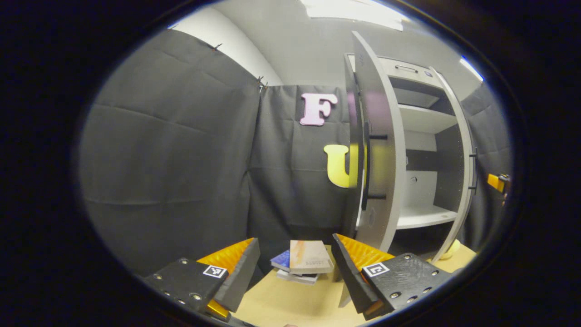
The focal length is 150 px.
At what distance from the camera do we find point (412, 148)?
1.835ft

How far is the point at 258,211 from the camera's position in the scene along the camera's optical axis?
3.201 feet

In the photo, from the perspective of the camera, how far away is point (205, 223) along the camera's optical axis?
641 mm

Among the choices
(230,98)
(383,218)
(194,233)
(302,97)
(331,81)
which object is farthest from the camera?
(331,81)

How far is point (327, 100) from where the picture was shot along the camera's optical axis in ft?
3.297

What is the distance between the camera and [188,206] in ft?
1.836

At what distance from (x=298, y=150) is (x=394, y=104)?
0.821m

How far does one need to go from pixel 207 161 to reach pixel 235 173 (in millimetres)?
242

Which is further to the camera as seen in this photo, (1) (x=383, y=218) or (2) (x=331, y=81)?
(2) (x=331, y=81)

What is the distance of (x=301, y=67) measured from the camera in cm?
227.3

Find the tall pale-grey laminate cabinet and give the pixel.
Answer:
(422, 150)

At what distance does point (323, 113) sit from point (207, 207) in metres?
1.041

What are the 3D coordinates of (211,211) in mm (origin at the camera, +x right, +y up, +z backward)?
(-447, -294, -690)

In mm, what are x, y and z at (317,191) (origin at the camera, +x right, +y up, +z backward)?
(171, -190, -906)

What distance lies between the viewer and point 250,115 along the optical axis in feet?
3.455

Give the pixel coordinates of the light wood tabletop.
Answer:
(290, 302)

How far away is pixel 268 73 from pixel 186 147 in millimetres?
2416

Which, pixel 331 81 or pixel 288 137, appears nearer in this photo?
pixel 288 137

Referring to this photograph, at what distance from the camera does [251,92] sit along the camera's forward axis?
1.035 metres
